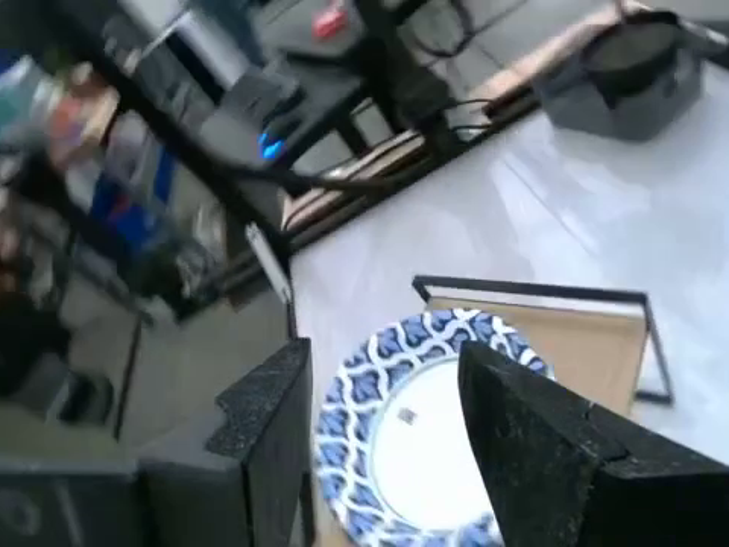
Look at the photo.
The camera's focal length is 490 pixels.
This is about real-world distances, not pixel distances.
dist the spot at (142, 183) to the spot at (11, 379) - 1.3 meters
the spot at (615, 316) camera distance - 0.4 meters
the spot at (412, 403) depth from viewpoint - 0.4 meters
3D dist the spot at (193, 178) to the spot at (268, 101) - 0.8 meters
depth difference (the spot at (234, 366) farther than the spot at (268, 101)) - 0.6 meters
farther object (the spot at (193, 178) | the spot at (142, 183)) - The spot at (142, 183)
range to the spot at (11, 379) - 1.6 meters
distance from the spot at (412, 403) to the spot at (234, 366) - 1.9 meters
